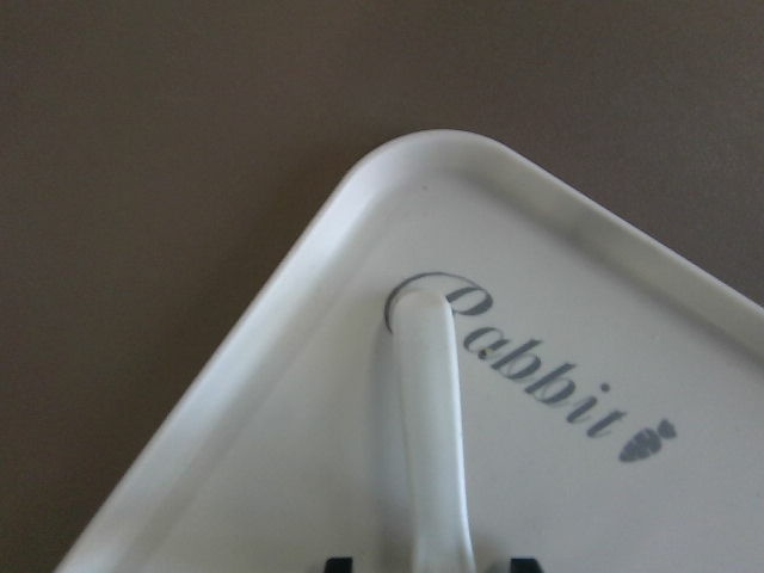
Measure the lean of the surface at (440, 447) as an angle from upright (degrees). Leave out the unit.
82
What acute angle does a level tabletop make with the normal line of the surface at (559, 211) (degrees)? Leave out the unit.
55
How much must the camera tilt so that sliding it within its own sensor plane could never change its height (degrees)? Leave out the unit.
9
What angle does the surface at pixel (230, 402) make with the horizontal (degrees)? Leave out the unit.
34
